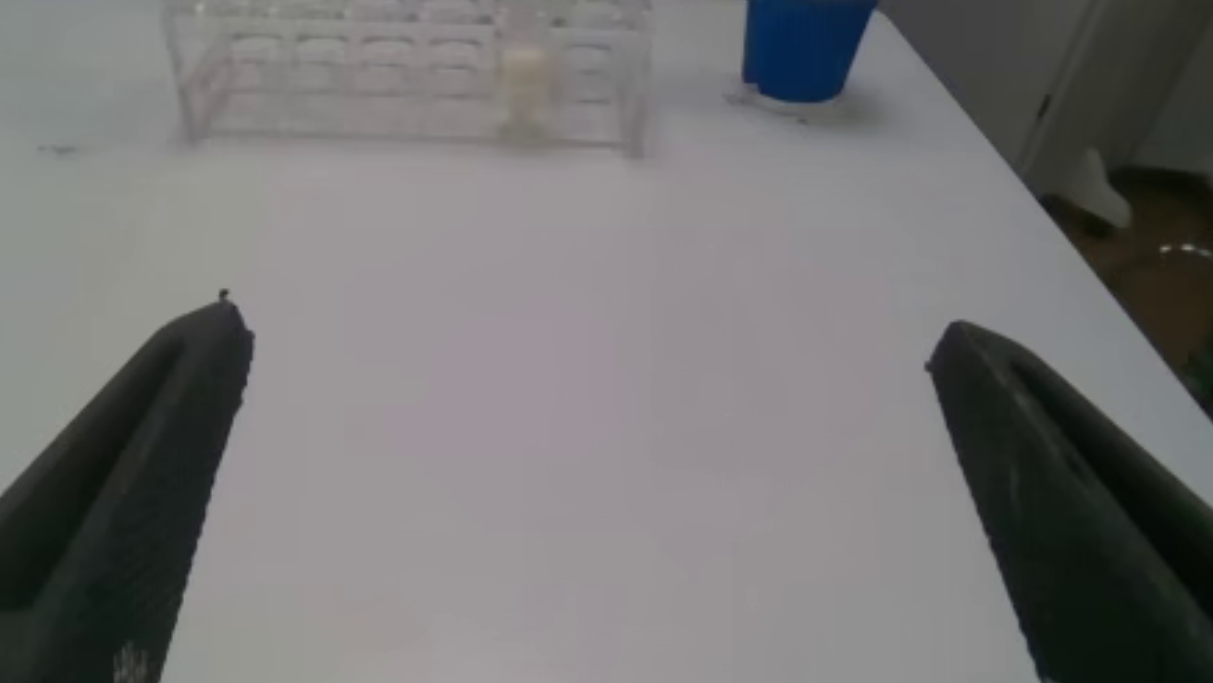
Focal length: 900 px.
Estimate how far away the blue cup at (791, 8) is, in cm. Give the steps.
Actual size ≈ 6.3 cm
Edge pixels: (747, 5), (869, 14)
Apparent size = √((869 − 747)² + (14 − 5)²) = 122 px
Distance from the camera = focal length × actual size ÷ apparent size = 900 × 6.3 ÷ 122 = 46.5 cm
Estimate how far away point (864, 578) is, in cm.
27.2
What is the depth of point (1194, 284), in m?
1.53
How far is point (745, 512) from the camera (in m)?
0.29
